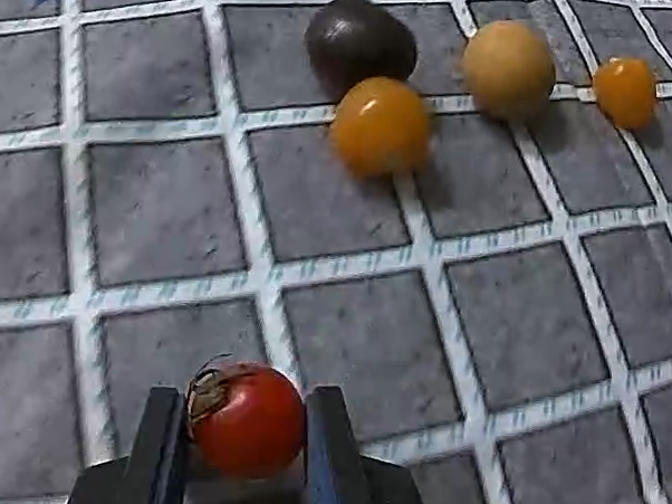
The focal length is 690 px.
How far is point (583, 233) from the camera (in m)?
0.163
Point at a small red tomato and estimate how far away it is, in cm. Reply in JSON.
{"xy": [248, 420], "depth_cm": 11.0}
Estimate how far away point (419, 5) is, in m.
0.200
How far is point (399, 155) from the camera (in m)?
0.155
